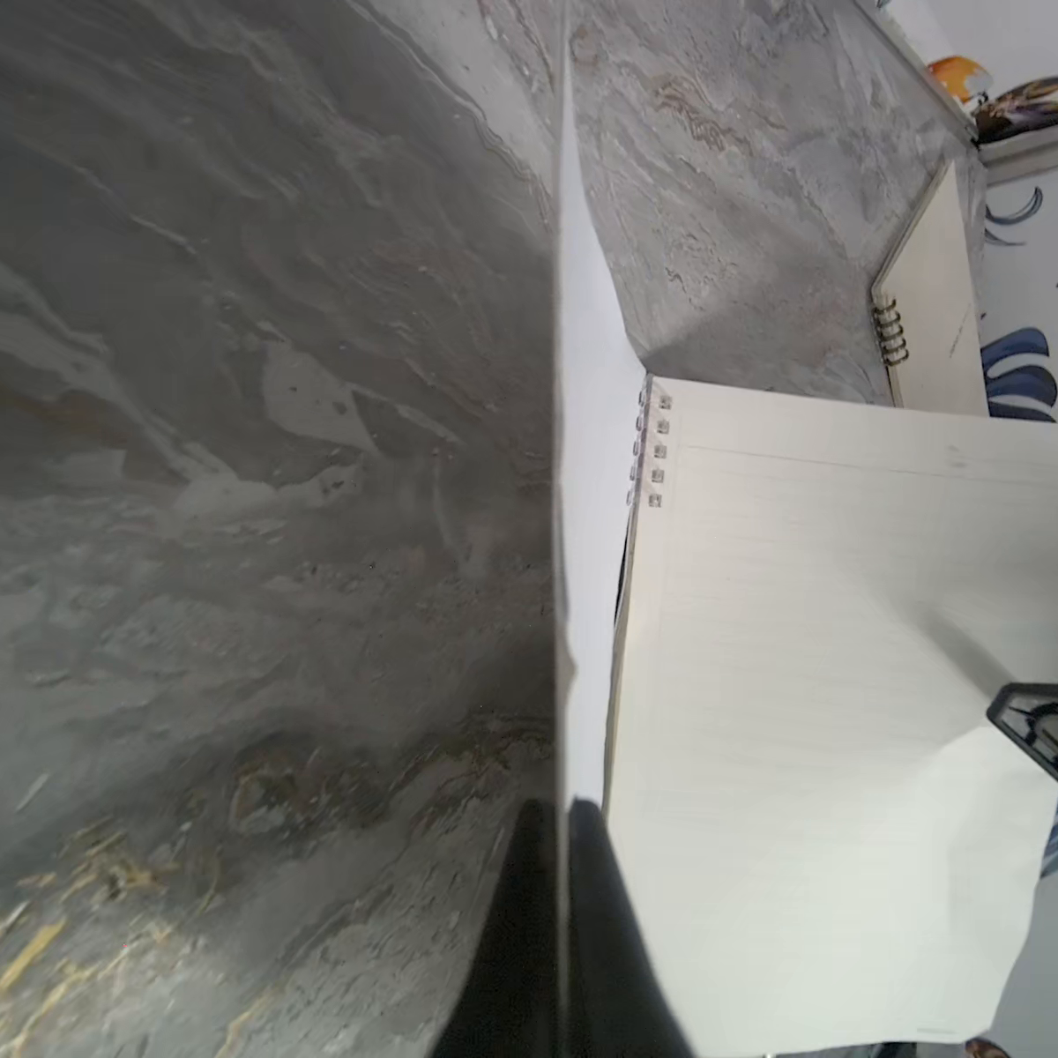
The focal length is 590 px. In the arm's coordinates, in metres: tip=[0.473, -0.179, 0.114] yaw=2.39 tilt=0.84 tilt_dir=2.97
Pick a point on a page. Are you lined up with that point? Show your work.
Page: at (863, 548)
Where the gripper would land if lowered straight down: (328, 678)
Error right in the image ≈ 0.178 m
Error up in the image ≈ 0.027 m
Image right, in the arm's axes = (cos(yaw), sin(yaw)) = (cos(2.39), sin(2.39)) = (-0.731, 0.683)
Image up, in the arm's axes = (-sin(yaw), cos(yaw)) = (-0.683, -0.731)
Move = error right × image right + error up × image up = 0.178 × (-0.731, 0.683) + 0.027 × (-0.683, -0.731) = (-0.149, 0.102) m
Goal = tip + move = (0.473, -0.179) + (-0.149, 0.102) = (0.324, -0.077) m
Length of the move = √((-0.149)² + 0.102²) = 0.181 m
Lined up (within 0.02 m)? 0.181 ≥ 0.02, so no
